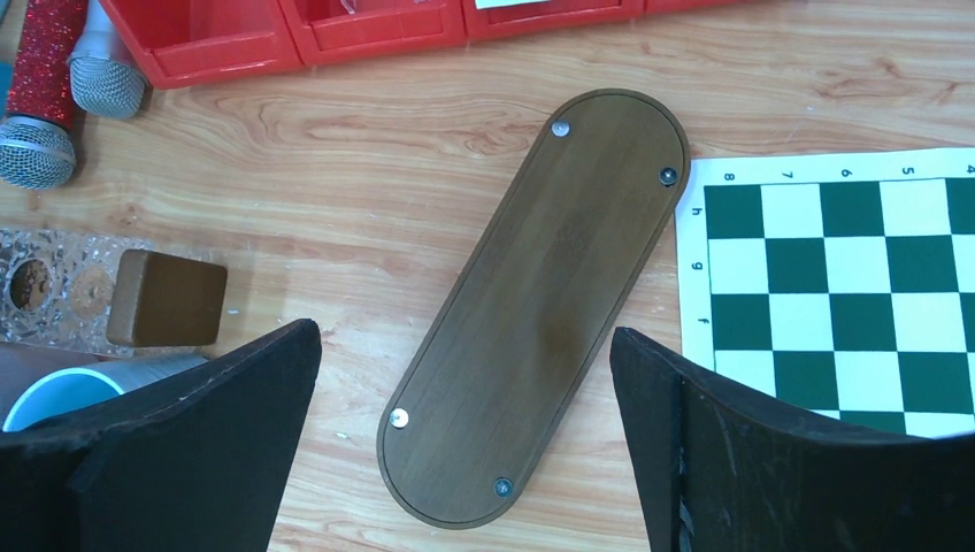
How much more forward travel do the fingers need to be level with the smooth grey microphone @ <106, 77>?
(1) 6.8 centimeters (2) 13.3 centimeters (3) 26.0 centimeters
3
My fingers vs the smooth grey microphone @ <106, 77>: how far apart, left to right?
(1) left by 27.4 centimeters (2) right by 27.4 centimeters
1
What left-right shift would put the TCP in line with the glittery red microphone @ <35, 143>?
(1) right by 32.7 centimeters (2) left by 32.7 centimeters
2
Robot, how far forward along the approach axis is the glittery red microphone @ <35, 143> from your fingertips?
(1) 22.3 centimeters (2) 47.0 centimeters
1
